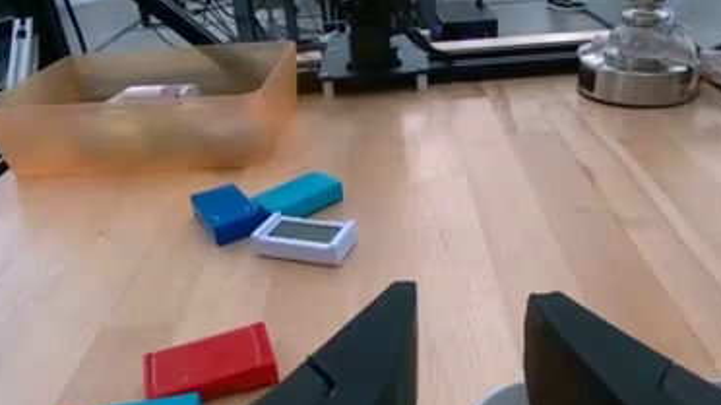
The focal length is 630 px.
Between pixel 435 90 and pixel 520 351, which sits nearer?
pixel 520 351

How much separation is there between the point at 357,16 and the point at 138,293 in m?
0.414

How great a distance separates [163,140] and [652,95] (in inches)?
18.13

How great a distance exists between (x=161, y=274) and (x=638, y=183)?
1.150 ft

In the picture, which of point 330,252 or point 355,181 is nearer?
point 330,252

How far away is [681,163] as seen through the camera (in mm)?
486

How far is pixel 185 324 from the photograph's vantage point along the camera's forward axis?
0.375 m

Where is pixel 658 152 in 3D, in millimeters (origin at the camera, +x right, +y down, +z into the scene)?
(251, -43, 509)

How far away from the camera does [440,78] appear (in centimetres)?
72.5

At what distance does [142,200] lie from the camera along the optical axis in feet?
1.730

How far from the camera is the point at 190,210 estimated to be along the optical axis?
0.504 m

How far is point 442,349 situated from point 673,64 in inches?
16.57

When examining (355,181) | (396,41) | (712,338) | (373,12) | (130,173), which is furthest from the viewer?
(396,41)

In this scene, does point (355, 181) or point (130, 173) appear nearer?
point (355, 181)

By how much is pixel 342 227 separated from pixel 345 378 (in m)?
0.351

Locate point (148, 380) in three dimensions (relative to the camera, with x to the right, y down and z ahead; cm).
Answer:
(-10.2, 8.7, 31.6)

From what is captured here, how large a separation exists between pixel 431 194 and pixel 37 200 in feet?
1.078

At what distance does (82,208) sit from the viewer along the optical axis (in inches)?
20.77

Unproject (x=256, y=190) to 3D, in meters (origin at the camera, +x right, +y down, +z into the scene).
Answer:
(-0.083, -0.010, 0.525)

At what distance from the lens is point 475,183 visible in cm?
49.4

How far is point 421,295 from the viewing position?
0.372 metres

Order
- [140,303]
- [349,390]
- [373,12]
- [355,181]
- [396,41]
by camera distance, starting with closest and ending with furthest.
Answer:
[349,390]
[140,303]
[355,181]
[373,12]
[396,41]

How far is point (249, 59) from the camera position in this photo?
2.286 ft
